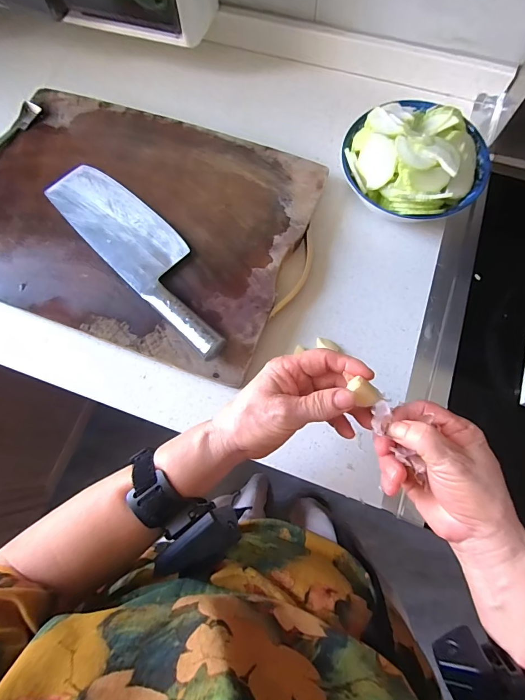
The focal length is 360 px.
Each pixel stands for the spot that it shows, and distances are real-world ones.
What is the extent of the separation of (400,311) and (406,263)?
7.0cm

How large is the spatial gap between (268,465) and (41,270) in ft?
1.145

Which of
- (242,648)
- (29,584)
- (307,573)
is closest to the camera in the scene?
(242,648)

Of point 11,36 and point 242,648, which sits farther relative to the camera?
point 11,36

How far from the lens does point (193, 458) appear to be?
0.929 feet

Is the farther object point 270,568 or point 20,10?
point 20,10

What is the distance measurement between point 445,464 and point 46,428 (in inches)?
36.99

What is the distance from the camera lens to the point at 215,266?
16.64 inches

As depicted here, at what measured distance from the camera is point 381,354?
431 mm

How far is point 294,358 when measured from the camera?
0.293 metres

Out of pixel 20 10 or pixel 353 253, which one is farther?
pixel 20 10

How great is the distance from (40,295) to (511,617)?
517 millimetres

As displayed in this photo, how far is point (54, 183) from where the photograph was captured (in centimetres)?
45.5

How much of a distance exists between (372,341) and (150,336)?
0.262 metres

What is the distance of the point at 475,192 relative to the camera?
1.421ft

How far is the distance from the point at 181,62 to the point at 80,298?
1.319ft

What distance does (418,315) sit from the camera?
0.444 meters

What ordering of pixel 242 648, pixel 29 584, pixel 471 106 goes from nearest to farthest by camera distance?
pixel 242 648 < pixel 29 584 < pixel 471 106

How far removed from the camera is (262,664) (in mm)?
202

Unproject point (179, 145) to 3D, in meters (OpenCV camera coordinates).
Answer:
(-0.109, -0.269, 0.466)

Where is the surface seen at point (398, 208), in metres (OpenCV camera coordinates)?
(0.164, -0.171, 0.434)

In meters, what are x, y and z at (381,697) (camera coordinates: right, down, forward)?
(0.065, 0.189, 0.198)

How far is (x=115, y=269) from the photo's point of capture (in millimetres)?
414
